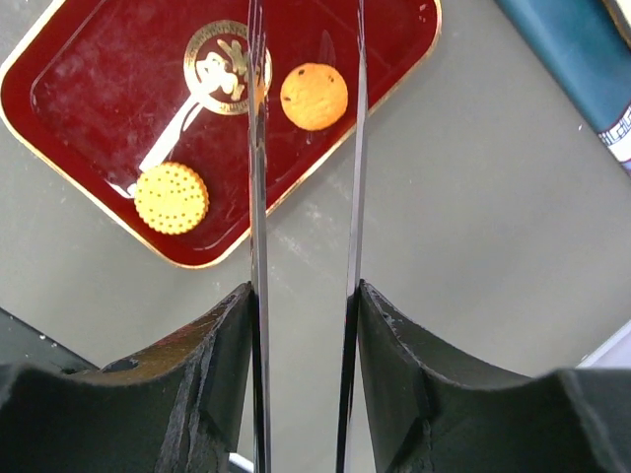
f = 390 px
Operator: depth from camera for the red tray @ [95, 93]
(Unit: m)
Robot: About 0.242 meters
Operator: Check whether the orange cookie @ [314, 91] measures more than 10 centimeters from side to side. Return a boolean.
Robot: False
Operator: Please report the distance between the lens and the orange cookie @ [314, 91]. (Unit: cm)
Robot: About 24.8 centimeters
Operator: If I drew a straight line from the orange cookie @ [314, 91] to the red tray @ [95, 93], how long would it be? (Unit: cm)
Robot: About 13.9 centimeters
